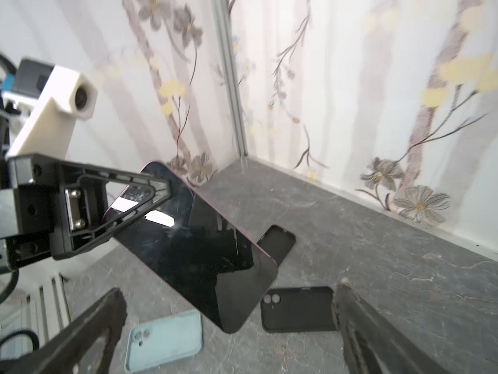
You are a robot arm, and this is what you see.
[request] If this picture were projected onto a translucent screen, which side would the pale grey-green case at (165, 339) be on for someone watching from behind it: right or left?
[reply] right
[request] Should someone behind the camera, looking the same way, grab the pale grey-green case at (165, 339) with their left or right hand if they want to reach across their body?
[reply] right
